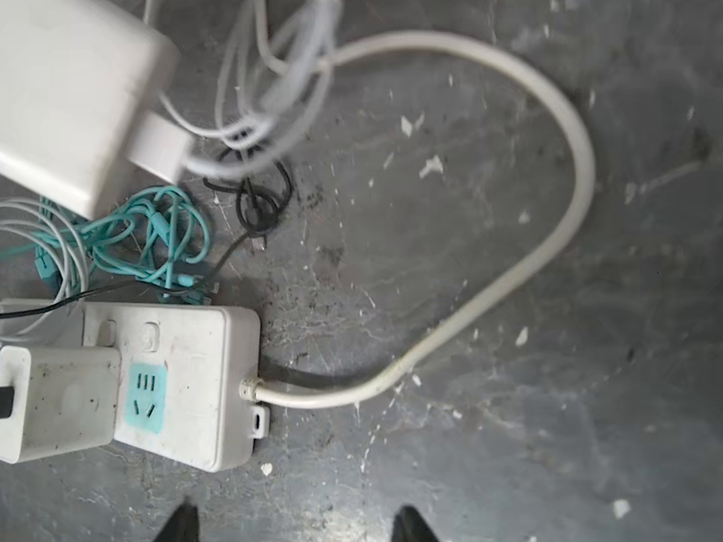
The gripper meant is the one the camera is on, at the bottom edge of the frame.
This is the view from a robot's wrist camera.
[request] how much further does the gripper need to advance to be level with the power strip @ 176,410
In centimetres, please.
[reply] 12.2
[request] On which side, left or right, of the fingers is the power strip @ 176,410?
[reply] left
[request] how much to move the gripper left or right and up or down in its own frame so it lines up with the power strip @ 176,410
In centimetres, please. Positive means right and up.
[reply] -6.2, -8.4
